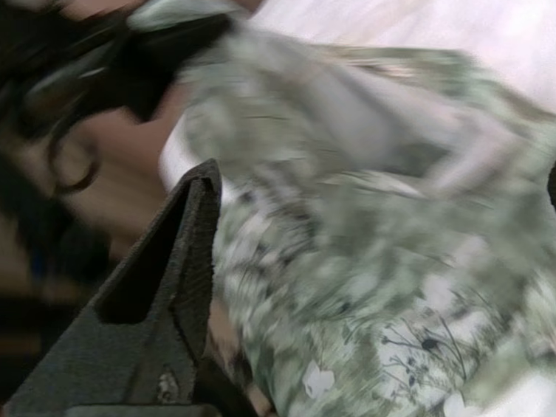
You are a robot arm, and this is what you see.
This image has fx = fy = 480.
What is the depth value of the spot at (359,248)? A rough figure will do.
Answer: 21 in
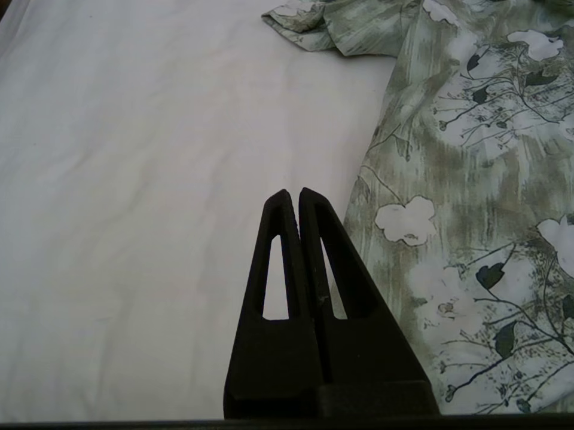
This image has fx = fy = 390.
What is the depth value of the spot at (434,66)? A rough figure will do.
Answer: 14 in
